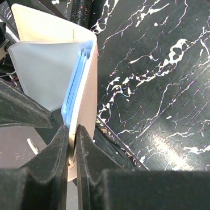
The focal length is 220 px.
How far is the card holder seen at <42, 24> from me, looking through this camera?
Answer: 17.3 centimetres.
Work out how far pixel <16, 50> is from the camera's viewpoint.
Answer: 16.8 centimetres.
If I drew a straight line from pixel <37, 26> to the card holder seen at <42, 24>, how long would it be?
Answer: 0.6 centimetres.
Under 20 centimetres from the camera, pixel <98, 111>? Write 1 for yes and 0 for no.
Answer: 0
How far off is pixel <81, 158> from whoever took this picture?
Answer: 9.1 centimetres.
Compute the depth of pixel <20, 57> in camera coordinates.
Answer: 16.9 centimetres.
